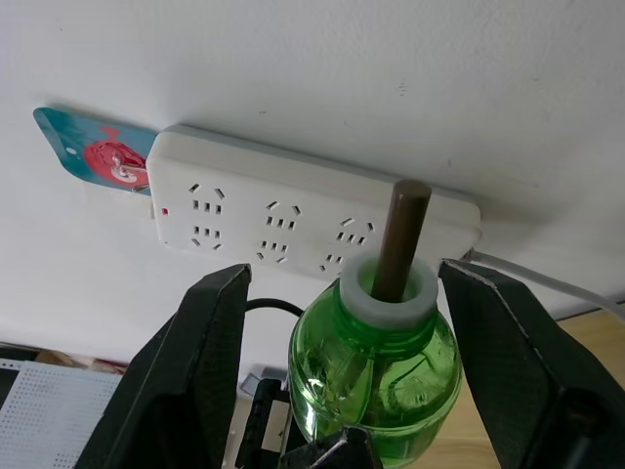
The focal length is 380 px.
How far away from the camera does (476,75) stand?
14.5cm

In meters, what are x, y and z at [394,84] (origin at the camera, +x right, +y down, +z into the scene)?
(0.034, -0.062, 0.157)

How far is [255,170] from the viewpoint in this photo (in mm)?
185

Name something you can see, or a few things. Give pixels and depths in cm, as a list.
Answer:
- thin dark brown wick rod (400, 234): 7.3 cm

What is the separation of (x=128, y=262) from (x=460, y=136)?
0.959 feet

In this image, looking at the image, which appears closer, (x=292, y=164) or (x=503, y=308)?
(x=503, y=308)

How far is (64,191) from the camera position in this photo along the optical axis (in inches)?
9.96

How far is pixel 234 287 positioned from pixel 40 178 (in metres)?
0.229

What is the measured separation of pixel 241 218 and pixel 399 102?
3.92 inches

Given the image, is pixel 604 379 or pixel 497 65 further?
pixel 497 65

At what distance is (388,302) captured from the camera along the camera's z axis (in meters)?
0.082

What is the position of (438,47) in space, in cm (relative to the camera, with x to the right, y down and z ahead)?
(4.6, -6.9, 13.8)

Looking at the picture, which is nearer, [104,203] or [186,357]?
[186,357]

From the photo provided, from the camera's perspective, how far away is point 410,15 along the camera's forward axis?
0.130 m

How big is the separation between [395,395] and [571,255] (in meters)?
0.208

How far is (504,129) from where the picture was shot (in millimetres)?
164

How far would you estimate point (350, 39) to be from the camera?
0.462ft

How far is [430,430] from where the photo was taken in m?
0.091
